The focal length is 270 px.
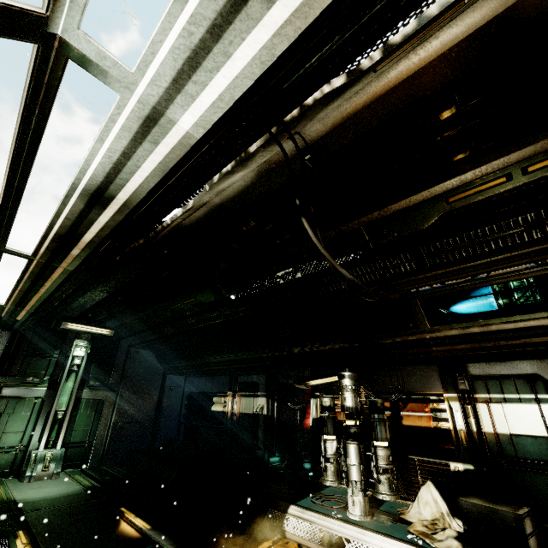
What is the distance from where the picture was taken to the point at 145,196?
2701mm

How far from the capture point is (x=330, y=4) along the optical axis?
1.35 metres

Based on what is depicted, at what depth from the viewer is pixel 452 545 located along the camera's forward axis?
3.91 meters

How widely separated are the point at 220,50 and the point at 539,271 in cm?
488

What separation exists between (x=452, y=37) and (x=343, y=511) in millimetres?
6812

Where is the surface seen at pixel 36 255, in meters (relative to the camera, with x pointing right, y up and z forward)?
(-3.41, 0.26, 3.93)

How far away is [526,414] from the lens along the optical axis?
15.8 feet

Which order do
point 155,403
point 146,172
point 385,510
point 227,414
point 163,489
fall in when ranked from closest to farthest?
point 146,172 < point 385,510 < point 163,489 < point 227,414 < point 155,403

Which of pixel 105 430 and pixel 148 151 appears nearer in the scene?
pixel 148 151

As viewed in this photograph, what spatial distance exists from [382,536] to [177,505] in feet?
15.2

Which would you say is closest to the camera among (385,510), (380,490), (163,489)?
(380,490)

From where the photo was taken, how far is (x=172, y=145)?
2.15 meters

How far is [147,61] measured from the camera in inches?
63.4

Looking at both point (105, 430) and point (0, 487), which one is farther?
point (105, 430)

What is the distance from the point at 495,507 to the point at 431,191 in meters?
4.65

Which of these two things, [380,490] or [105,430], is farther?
[105,430]

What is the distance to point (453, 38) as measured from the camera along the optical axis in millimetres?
2006

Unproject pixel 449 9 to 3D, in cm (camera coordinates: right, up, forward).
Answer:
(114, 171, 178)

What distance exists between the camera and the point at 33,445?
8461 millimetres

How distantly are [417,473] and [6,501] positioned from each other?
29.5 ft

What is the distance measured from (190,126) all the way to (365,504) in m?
6.22

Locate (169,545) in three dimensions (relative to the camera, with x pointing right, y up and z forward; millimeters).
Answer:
(-1729, -4480, 4516)

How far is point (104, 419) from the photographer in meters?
9.95
